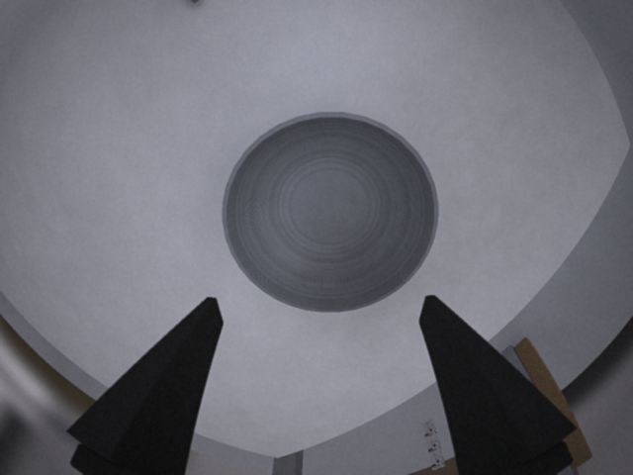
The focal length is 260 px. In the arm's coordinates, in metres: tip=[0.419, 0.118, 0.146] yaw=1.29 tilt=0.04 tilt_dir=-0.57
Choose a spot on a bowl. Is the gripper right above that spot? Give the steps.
Bowl: at (330, 212)
Going straight down, the gripper lands at: (321, 194)
Offset right in the image: about 0.007 m
Offset up in the image: about -0.015 m
Image right, in the arm's axes = (cos(yaw), sin(yaw)) = (cos(1.29), sin(1.29)) = (0.277, 0.961)
Image up, in the arm's axes = (-sin(yaw), cos(yaw)) = (-0.961, 0.277)
Move = offset right * image right + offset up * image up = 0.007 * (0.277, 0.961) + (-0.015) * (-0.961, 0.277) = (0.016, 0.003) m
Target = tip + move = (0.419, 0.118) + (0.016, 0.003) = (0.435, 0.121) m
Length of the move = sqrt(0.016^2 + 0.003^2) = 0.016 m
Lined up (within 0.02 m)? 0.016 < 0.02, so yes
